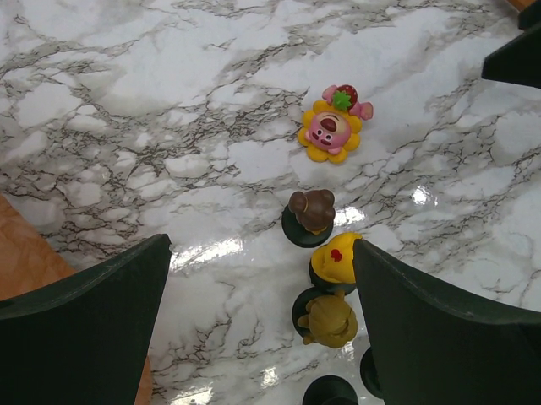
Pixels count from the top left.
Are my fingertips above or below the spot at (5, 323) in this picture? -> Above.
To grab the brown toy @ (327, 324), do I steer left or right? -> Right.
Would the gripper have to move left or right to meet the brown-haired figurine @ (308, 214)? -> Right.
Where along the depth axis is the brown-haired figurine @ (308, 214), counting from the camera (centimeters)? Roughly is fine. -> 25 cm.
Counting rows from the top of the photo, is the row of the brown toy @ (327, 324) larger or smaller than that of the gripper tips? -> Larger.
